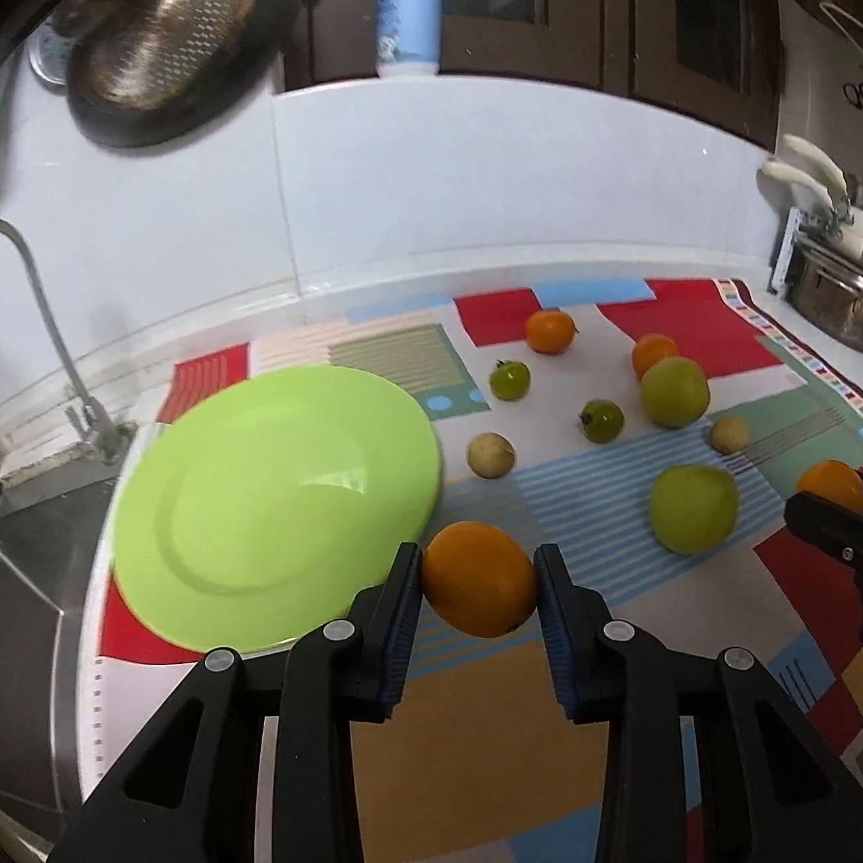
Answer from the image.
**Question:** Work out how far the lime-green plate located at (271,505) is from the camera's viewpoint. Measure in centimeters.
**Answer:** 21.7 cm

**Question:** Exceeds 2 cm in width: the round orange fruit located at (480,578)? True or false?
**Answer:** True

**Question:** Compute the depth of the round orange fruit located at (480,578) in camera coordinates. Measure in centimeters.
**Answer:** 10.3 cm

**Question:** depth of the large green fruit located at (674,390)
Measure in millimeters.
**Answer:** 248 mm

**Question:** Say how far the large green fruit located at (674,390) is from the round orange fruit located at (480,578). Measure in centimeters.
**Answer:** 20.8 cm

